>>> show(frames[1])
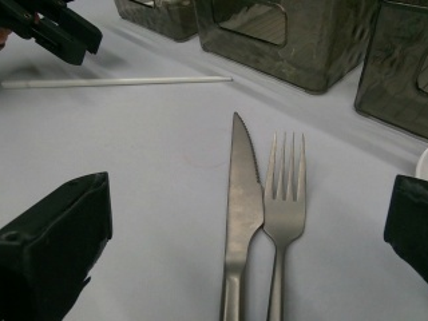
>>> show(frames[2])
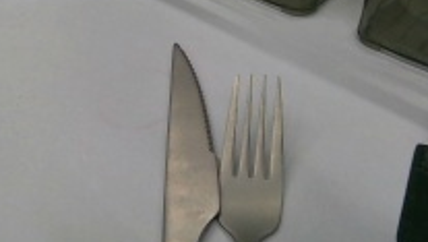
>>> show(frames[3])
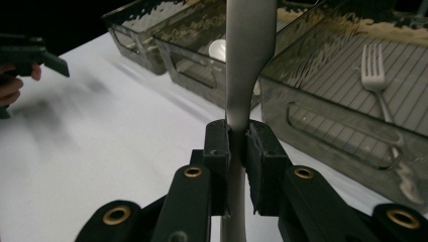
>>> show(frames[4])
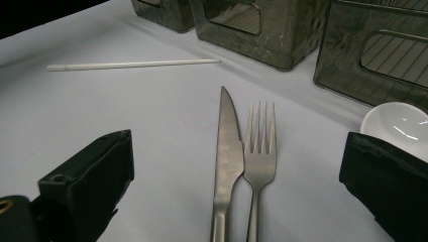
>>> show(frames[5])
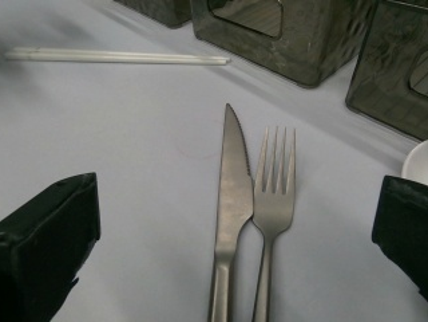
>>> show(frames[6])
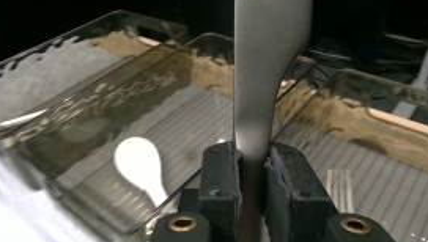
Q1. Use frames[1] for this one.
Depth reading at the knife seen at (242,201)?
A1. Approx. 169 mm

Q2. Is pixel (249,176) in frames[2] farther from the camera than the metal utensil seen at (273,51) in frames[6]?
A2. Yes

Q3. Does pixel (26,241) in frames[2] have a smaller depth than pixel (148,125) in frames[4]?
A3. Yes

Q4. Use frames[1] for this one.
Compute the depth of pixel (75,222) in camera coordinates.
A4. Approx. 70 mm

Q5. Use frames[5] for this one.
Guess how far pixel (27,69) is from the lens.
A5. Approx. 296 mm

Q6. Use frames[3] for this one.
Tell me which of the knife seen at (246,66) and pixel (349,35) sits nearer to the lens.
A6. The knife seen at (246,66)

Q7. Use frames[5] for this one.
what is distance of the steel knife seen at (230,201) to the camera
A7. Approx. 170 mm

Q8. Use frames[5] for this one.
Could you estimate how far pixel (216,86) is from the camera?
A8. Approx. 246 mm

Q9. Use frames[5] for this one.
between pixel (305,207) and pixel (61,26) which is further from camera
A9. Pixel (61,26)

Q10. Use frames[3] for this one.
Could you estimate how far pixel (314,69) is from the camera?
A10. Approx. 281 mm

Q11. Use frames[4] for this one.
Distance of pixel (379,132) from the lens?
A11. Approx. 152 mm

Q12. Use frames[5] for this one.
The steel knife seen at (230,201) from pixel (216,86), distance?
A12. Approx. 115 mm

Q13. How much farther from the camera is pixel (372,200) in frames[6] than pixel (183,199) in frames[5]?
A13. 127 mm

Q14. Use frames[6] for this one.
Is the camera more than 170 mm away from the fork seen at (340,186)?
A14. Yes

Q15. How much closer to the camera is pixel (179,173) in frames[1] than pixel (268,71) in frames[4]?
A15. 35 mm

